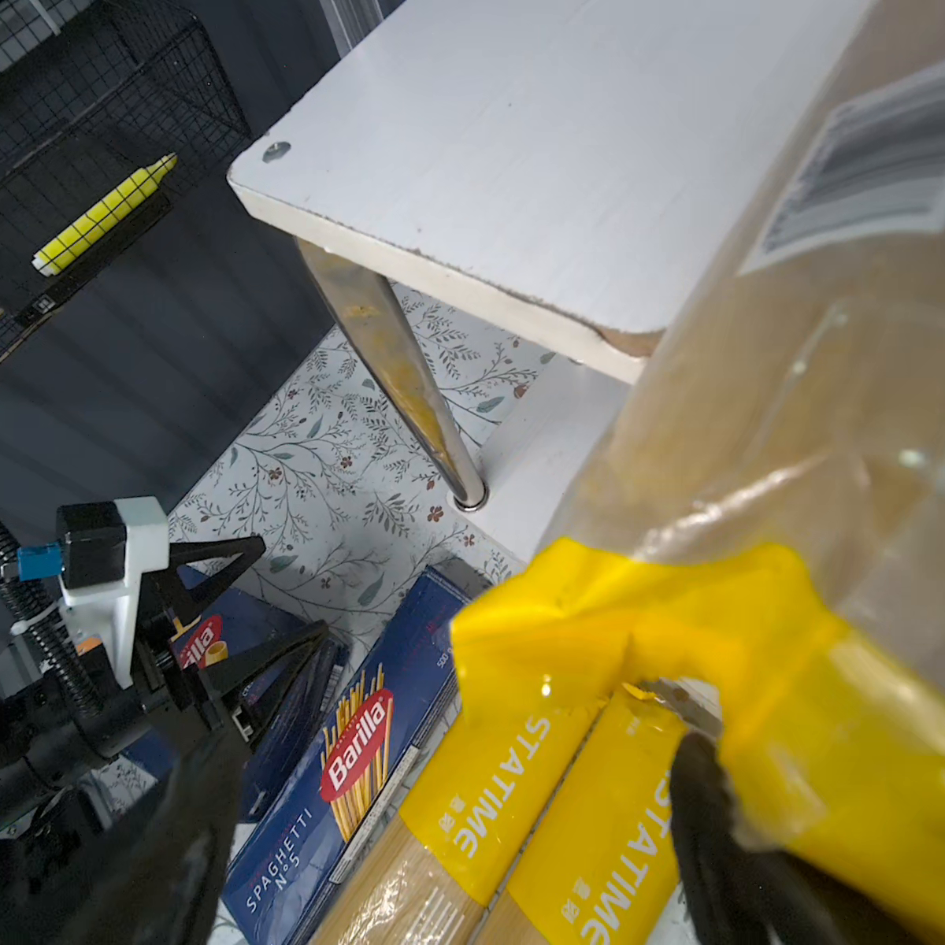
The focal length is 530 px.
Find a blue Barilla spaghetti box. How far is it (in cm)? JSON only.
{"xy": [390, 703], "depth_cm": 40.5}
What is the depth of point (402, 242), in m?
0.156
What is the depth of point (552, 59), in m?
0.179
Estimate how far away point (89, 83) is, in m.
0.450
